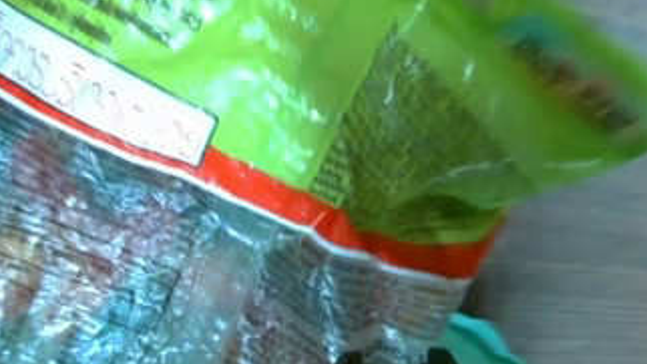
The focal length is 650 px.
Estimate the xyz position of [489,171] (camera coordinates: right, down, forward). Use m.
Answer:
(0.036, -0.002, 0.137)

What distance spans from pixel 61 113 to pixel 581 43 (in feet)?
0.327

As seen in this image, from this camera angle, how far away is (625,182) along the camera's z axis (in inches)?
7.96

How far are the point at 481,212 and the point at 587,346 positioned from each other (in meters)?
0.113

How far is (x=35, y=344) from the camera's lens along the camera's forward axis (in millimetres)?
139

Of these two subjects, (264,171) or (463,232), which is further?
(463,232)

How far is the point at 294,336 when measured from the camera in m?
0.135

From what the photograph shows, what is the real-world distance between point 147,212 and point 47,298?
0.091 feet

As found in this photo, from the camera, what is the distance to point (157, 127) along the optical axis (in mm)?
122

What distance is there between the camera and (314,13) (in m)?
0.116

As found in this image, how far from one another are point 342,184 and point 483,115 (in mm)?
33

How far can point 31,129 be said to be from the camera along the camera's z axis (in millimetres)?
127

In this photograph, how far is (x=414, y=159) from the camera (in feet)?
0.430

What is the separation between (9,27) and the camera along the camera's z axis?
0.412 ft

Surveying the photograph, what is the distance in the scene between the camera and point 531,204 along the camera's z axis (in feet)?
0.643

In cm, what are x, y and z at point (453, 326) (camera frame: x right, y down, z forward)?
(3.7, 4.1, 18.4)

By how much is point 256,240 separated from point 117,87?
0.038m

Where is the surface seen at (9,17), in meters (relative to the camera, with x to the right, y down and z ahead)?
(-0.057, -0.030, 0.125)

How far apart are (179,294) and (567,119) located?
0.088 metres

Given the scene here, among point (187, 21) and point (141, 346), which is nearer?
point (187, 21)
